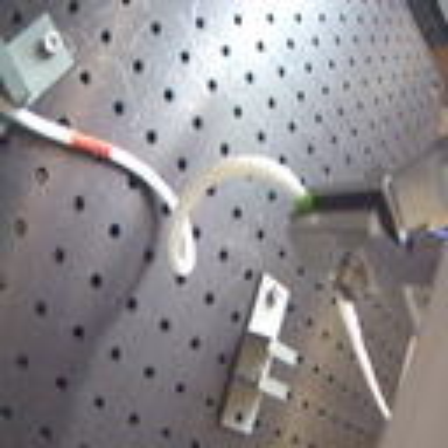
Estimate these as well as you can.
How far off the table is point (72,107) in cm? It's 0.0 cm up.
